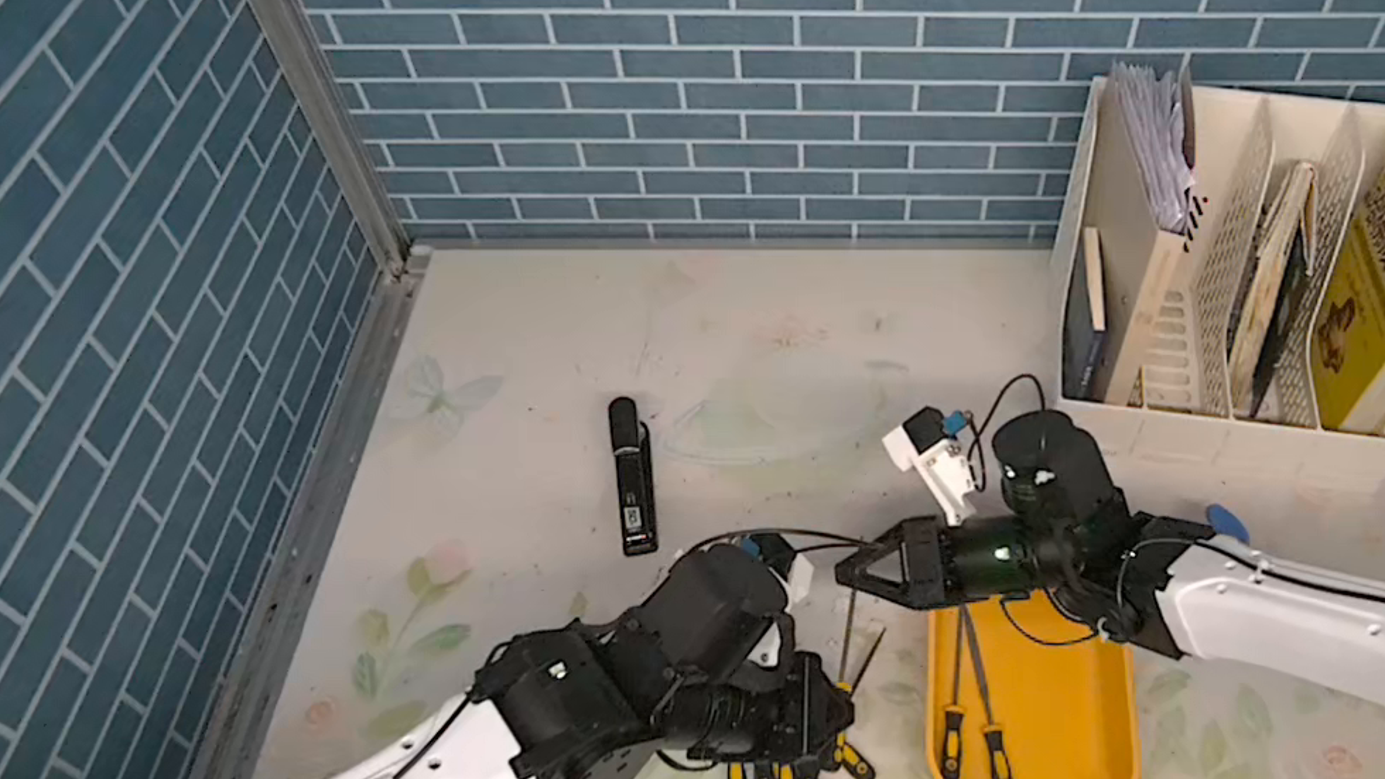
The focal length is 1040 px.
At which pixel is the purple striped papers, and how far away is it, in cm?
(1156, 103), 93.6 cm
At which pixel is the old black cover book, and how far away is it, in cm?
(1264, 338), 103.9 cm
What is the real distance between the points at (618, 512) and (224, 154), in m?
0.480
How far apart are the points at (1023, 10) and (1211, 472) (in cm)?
49.2
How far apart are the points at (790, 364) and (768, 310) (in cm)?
8.4
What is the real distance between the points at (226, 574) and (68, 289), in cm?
32.0
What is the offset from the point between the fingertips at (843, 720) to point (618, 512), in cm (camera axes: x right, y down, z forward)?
-21.1, -11.2, 22.0
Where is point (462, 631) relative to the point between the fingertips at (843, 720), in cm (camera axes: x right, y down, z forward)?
-34.1, -1.2, 18.3
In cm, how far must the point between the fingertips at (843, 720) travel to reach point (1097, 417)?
39.7
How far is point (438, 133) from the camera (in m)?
1.148
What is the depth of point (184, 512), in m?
0.878
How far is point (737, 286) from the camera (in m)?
1.233
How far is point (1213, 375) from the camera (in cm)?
109.6
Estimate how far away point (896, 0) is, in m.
1.022
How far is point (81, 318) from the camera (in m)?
0.770
